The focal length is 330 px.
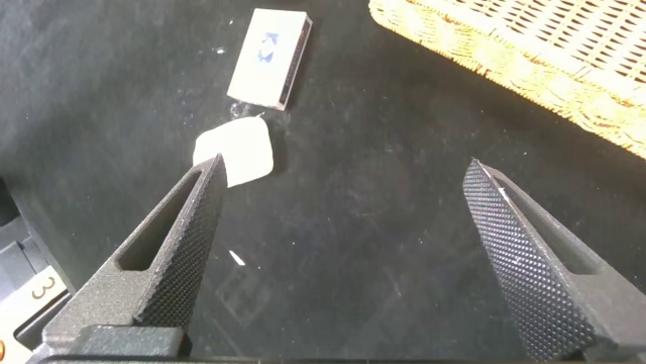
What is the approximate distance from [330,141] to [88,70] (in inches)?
15.56

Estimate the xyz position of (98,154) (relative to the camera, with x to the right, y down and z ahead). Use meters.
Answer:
(-0.296, -0.041, 0.432)

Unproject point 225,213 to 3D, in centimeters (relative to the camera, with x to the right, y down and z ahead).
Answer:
(-10.0, 3.0, 34.5)

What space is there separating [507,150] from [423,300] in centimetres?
13.5

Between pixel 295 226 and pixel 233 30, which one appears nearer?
pixel 295 226

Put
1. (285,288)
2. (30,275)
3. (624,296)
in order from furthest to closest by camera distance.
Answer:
(30,275)
(285,288)
(624,296)

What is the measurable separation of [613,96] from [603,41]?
83 mm

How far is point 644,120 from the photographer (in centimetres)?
19.1

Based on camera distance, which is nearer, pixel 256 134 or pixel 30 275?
pixel 256 134

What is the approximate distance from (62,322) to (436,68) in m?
0.295

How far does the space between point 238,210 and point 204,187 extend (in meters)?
0.230

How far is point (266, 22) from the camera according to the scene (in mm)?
337

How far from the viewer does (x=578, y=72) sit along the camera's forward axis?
18.6cm

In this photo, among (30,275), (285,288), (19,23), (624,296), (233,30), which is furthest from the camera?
(19,23)

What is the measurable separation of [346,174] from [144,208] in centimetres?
25.1

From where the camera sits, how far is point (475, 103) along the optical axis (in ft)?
0.877

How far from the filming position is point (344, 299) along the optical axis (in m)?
0.285

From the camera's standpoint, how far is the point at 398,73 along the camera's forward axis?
0.296 metres

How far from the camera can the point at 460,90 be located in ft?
0.897

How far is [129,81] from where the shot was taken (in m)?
0.429

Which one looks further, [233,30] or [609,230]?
[233,30]

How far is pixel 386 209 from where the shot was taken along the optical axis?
283 millimetres

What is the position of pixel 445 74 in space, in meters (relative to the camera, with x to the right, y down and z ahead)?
(0.107, -0.095, 0.280)
